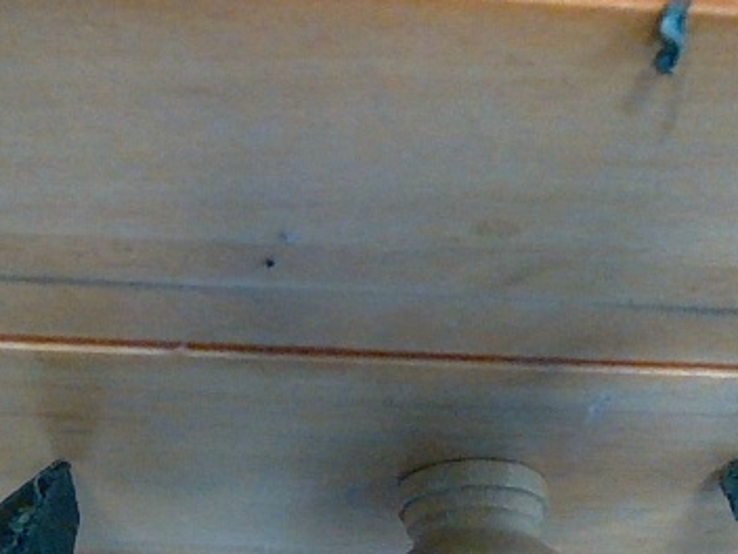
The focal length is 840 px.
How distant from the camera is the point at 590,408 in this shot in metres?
0.089

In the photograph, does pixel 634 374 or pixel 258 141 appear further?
pixel 634 374

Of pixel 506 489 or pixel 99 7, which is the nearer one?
pixel 99 7

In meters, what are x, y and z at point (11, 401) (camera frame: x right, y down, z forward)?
(-0.038, 0.013, 0.086)

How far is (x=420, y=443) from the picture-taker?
0.310 feet

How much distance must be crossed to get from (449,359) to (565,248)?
1.8cm

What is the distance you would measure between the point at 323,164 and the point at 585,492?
2.57 inches

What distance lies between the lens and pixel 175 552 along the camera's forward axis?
4.74 inches

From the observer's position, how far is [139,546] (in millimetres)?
118

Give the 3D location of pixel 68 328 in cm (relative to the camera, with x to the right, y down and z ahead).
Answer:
(-2.8, 0.5, 7.5)

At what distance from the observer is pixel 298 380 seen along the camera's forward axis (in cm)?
8.3

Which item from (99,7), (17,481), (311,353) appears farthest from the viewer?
(17,481)

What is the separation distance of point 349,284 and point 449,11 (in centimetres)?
2.5

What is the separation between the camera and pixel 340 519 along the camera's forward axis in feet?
0.364

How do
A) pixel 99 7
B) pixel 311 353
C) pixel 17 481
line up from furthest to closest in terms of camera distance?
pixel 17 481 → pixel 311 353 → pixel 99 7

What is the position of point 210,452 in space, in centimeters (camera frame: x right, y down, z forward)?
(-1.8, 2.0, 9.5)

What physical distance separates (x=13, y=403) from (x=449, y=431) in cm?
4.7

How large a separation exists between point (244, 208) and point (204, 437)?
1.50 inches

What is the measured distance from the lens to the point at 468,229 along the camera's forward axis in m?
0.065

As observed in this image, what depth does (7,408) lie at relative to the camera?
8.7 centimetres

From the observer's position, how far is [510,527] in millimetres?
96
